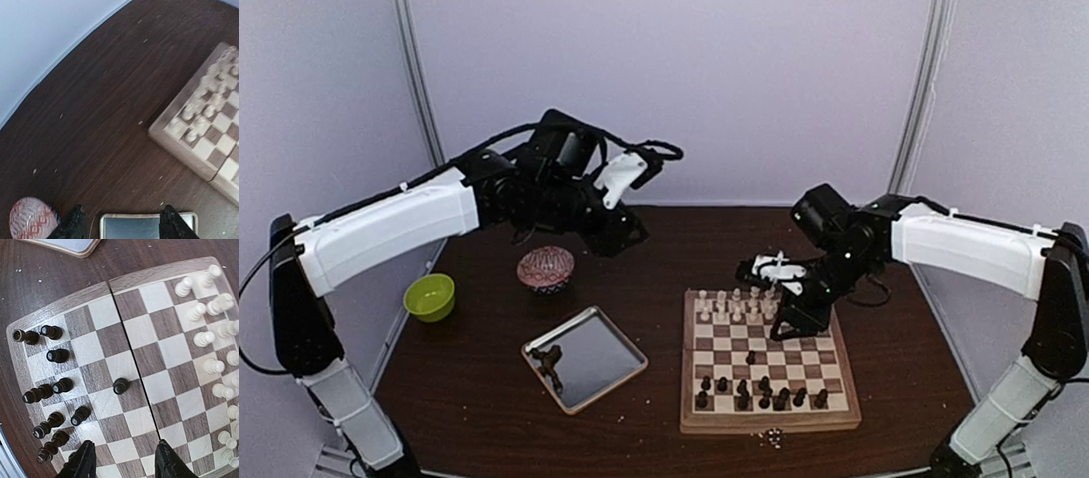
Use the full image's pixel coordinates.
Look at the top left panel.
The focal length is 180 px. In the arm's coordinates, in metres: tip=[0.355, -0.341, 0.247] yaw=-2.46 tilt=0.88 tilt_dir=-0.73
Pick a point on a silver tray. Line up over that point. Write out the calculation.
Silver tray: pixel (146, 231)
Spot straight below the gripper: (148, 204)
Gap right in the picture ~ -0.003 m
Gap up in the picture ~ -0.050 m
Picture right, in the arm's axes = (cos(yaw), sin(yaw)) = (cos(-2.46), sin(-2.46)) = (-0.777, -0.630)
Picture up, in the arm's axes = (-sin(yaw), cos(yaw)) = (0.630, -0.777)
Move = gap right * picture right + gap up * picture up = -0.003 * (-0.777, -0.630) + (-0.050) * (0.630, -0.777) = (-0.029, 0.041) m
Goal = tip + move = (0.355, -0.341) + (-0.029, 0.041) = (0.326, -0.300) m
Length of the move = sqrt((-0.029)**2 + 0.041**2) = 0.050 m
Lined up before the move (within 0.02 m)? 0.050 >= 0.02, so no
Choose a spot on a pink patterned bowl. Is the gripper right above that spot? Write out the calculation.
Pink patterned bowl: pixel (30, 222)
Spot straight below the gripper: (148, 204)
Gap right in the picture ~ -0.235 m
Gap up in the picture ~ -0.054 m
Picture right, in the arm's axes = (cos(yaw), sin(yaw)) = (cos(-2.46), sin(-2.46)) = (-0.777, -0.630)
Picture up, in the arm's axes = (-sin(yaw), cos(yaw)) = (0.630, -0.777)
Move = gap right * picture right + gap up * picture up = -0.235 * (-0.777, -0.630) + (-0.054) * (0.630, -0.777) = (0.149, 0.190) m
Goal = tip + move = (0.355, -0.341) + (0.149, 0.190) = (0.504, -0.151) m
Length of the move = sqrt(0.149**2 + 0.190**2) = 0.241 m
Lined up (within 0.02 m)? 0.241 >= 0.02, so no
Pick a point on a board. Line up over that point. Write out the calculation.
Board: pixel (226, 151)
Spot straight below the gripper: (148, 204)
Gap right in the picture ~ 0.143 m
Gap up in the picture ~ 0.077 m
Picture right, in the arm's axes = (cos(yaw), sin(yaw)) = (cos(-2.46), sin(-2.46)) = (-0.777, -0.630)
Picture up, in the arm's axes = (-sin(yaw), cos(yaw)) = (0.630, -0.777)
Move = gap right * picture right + gap up * picture up = 0.143 * (-0.777, -0.630) + 0.077 * (0.630, -0.777) = (-0.063, -0.150) m
Goal = tip + move = (0.355, -0.341) + (-0.063, -0.150) = (0.292, -0.491) m
Length of the move = sqrt((-0.063)**2 + (-0.150)**2) = 0.163 m
Lined up before the move (within 0.02 m)? 0.163 >= 0.02, so no
